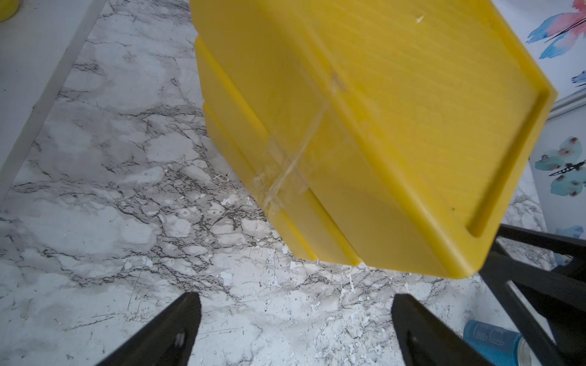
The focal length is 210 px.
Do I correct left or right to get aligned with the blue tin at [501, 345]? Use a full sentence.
Relative to the gripper, the blue tin at [501, 345] is on the right.

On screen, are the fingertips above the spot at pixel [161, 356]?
Yes.

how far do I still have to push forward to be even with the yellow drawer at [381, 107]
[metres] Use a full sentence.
To be level with the yellow drawer at [381, 107], the gripper must still advance 0.034 m.

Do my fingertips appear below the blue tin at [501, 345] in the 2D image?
No.

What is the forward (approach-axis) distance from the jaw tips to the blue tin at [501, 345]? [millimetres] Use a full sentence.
The approach-axis offset between the TCP and the blue tin at [501, 345] is 110 mm.

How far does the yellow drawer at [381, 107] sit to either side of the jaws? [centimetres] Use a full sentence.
Compared with the fingertips, the yellow drawer at [381, 107] sits off to the side by 3.8 cm right.

